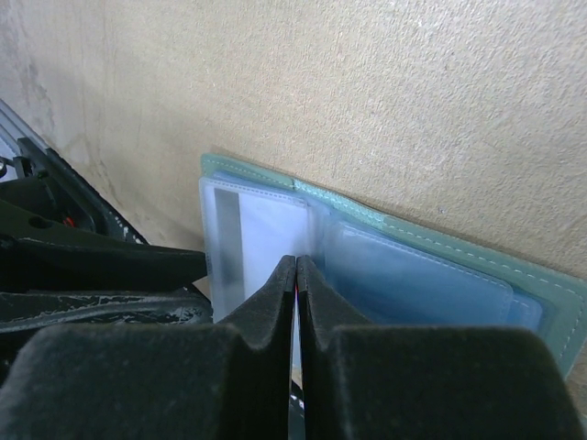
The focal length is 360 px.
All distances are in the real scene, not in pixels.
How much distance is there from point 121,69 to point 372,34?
17.1cm

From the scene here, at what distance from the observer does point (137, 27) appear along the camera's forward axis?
0.18m

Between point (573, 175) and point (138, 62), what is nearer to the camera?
point (573, 175)

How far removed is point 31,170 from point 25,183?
7.6 cm

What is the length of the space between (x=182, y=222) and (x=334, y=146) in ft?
0.43

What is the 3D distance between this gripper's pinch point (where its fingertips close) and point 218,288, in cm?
5.6

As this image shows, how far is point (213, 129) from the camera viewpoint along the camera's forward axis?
0.558ft

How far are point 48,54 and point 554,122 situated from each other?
349 millimetres

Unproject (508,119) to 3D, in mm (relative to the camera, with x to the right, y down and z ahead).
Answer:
(51, -26, 87)

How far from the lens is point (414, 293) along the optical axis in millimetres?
120

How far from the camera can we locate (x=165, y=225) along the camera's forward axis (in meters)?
0.24

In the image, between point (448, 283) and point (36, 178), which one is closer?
point (448, 283)

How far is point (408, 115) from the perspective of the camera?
104 mm

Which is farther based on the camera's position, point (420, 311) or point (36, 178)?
point (36, 178)

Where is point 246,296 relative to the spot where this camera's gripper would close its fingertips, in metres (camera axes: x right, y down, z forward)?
(-0.026, 0.020, 0.032)

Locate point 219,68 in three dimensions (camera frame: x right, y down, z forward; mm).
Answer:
(-34, -67, 153)

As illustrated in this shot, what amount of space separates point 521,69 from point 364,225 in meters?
0.06

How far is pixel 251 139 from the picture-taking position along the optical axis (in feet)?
0.51

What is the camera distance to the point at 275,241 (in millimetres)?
156

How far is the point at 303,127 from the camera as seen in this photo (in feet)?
0.43

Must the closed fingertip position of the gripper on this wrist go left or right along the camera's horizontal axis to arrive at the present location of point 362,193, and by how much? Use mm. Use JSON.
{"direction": "right", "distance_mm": 23}

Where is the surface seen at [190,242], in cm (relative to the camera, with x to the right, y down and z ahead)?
(-6.9, 1.1, 22.7)

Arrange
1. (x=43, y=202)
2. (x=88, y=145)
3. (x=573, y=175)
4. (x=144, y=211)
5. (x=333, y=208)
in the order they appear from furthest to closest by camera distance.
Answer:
(x=43, y=202), (x=88, y=145), (x=144, y=211), (x=333, y=208), (x=573, y=175)

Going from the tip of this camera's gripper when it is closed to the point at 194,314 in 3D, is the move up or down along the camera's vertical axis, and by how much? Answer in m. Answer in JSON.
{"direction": "down", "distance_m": 0.025}

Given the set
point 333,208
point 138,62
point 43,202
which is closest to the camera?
point 333,208

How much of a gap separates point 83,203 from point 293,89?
0.931 feet

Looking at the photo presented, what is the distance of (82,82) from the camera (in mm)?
259
